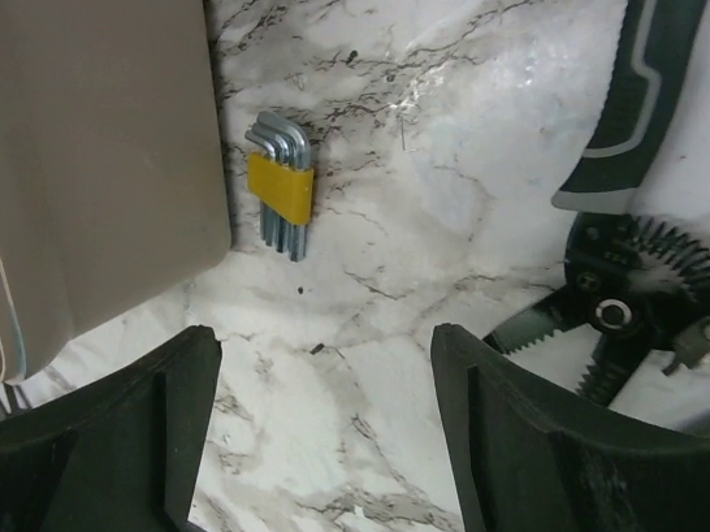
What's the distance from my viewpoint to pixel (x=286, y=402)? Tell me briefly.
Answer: Estimated at 0.258 m.
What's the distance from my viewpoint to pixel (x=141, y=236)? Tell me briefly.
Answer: Estimated at 0.190 m.
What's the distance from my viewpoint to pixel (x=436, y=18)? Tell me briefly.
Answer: Estimated at 0.163 m.
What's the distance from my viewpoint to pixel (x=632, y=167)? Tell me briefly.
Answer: Estimated at 0.135 m.
